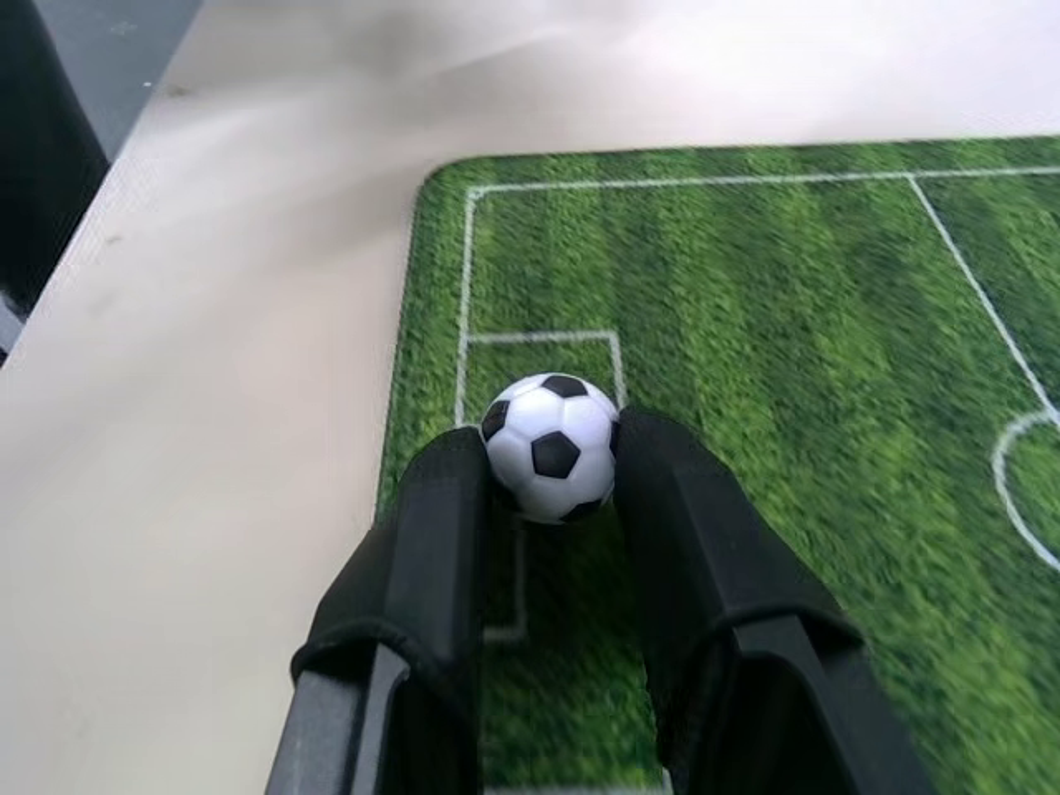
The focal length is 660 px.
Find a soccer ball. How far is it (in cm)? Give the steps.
Pixel: (550, 429)
Edges: (549, 373), (549, 522)
Apparent span = 522 - 373 = 149 px
Actual span ≈ 2.1 cm
Depth = focal length * actual span / apparent span = 660 * 2.1 / 149 = 9.3 cm
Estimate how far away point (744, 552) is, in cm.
6.4
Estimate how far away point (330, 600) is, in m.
0.06
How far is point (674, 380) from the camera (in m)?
0.13
